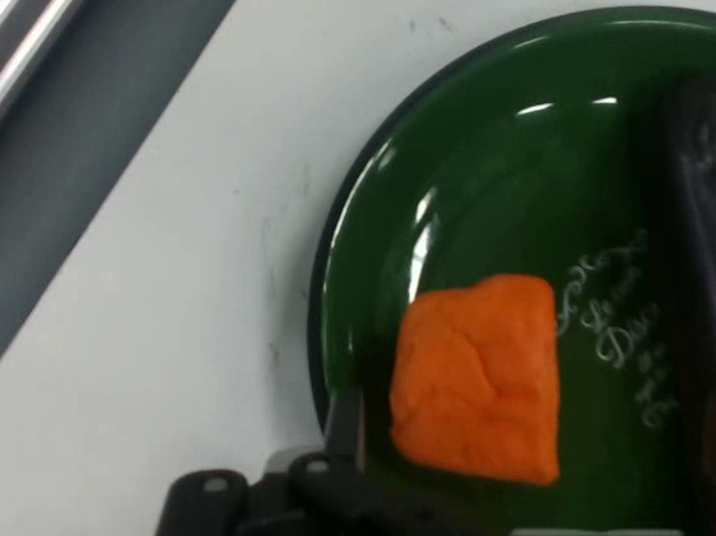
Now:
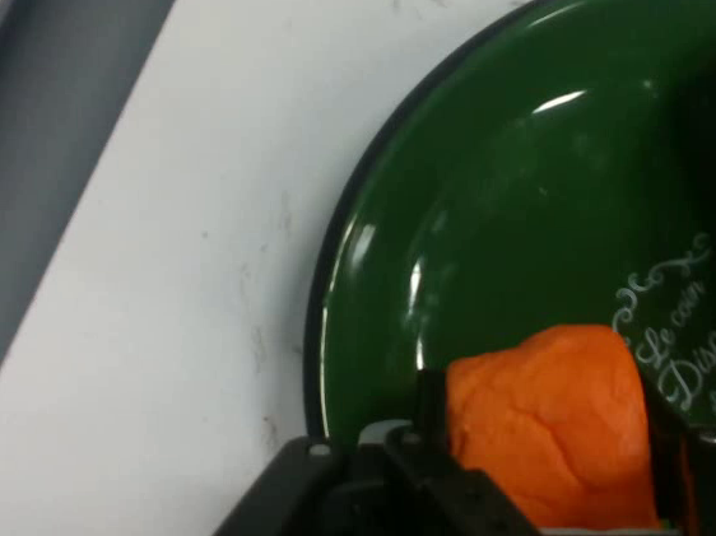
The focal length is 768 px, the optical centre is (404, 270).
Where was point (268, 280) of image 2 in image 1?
[284, 234]
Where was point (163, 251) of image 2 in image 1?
[200, 202]
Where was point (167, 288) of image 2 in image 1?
[200, 232]
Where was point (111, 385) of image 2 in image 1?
[144, 306]
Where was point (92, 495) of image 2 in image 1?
[117, 396]
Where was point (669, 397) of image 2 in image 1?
[603, 356]
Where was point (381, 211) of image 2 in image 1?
[383, 185]
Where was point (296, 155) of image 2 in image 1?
[318, 136]
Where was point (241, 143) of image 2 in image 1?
[274, 122]
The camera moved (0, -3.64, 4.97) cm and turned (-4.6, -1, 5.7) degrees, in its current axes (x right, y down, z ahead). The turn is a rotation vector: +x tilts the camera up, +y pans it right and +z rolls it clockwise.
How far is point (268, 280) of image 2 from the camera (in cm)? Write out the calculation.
Same point in image 1: (284, 234)
Lens distortion: small
Corrected for the turn = (284, 234) rotated by (4.6, 1, -5.7) degrees = (291, 184)
Parallax in y = 184 - 280 = -96 px
Pixels from centre = 184 - 270 = -86 px
Depth = (focal length × move down - pixels from centre × move ahead) / parallax = (768 × (-3.64) - (-86) × 4.97) / (-96) = (-2795.52 - (-427.42)) / (-96) = -2368.1 / (-96) = 24.7 cm
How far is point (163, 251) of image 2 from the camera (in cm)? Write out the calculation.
Same point in image 1: (200, 202)
Lens distortion: small
Corrected for the turn = (200, 202) rotated by (4.6, 1, -5.7) degrees = (204, 160)
Parallax in y = 160 - 251 = -91 px
Pixels from centre = 160 - 270 = -110 px
Depth = (focal length × move down - pixels from centre × move ahead) / parallax = (768 × (-3.64) - (-110) × 4.97) / (-91) = (-2795.52 - (-546.7)) / (-91) = -2248.82 / (-91) = 24.7 cm
